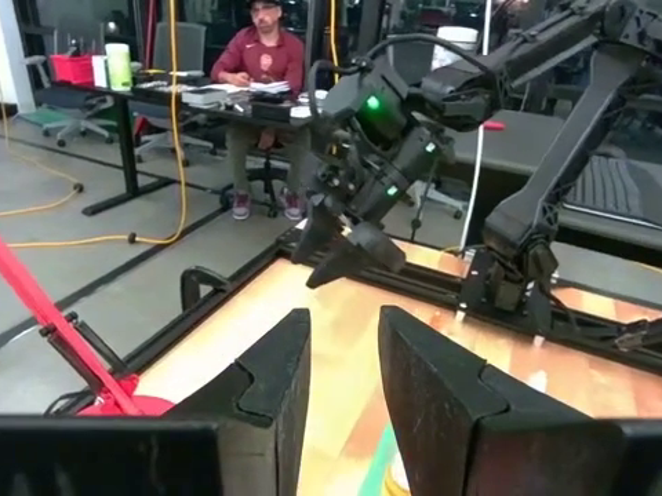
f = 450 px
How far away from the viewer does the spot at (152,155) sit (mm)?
3979 mm.
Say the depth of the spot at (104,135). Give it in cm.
424.1 cm or so.
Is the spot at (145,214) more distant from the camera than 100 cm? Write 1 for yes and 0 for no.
1
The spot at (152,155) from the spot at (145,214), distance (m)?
It comes to 1.283 m.
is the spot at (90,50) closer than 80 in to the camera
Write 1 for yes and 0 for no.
0
